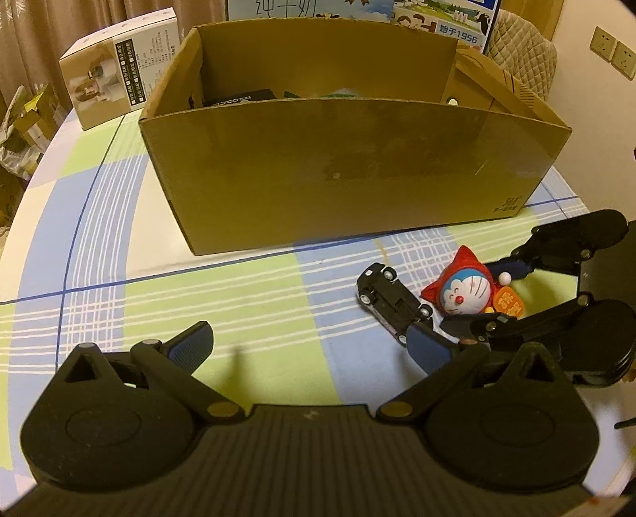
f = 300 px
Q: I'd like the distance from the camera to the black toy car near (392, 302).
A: The black toy car near (392, 302) sits 19.4cm from the camera.
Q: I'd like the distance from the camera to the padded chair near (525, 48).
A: The padded chair near (525, 48) sits 48.3cm from the camera.
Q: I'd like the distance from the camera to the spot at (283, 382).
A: The spot at (283, 382) sits 17.9cm from the camera.
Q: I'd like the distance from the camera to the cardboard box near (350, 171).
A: The cardboard box near (350, 171) sits 18.0cm from the camera.
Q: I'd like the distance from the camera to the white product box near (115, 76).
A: The white product box near (115, 76) sits 29.4cm from the camera.
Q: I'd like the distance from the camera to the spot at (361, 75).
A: The spot at (361, 75) sits 32.1cm from the camera.
